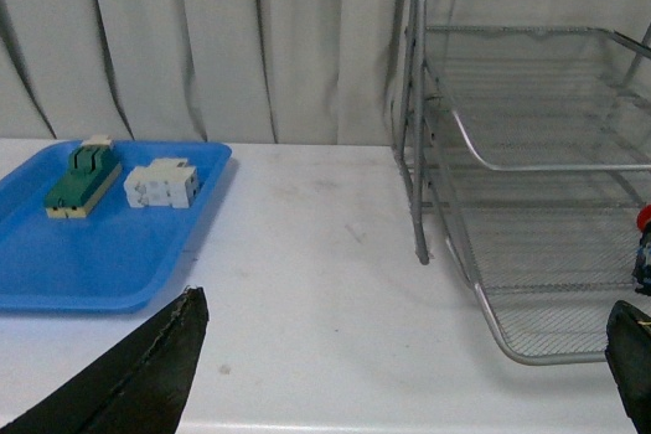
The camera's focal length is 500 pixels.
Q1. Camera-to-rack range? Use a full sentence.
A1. Along the camera's viewing axis, the rack is 65.1 cm out.

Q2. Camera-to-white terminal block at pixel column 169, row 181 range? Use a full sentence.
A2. Along the camera's viewing axis, the white terminal block at pixel column 169, row 181 is 56.7 cm out.

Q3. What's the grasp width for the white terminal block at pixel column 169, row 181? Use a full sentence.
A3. The true width of the white terminal block at pixel column 169, row 181 is 8.2 cm.

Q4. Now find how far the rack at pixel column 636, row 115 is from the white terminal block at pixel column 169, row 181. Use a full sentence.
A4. The actual distance between the white terminal block at pixel column 169, row 181 and the rack at pixel column 636, row 115 is close to 59.9 cm.

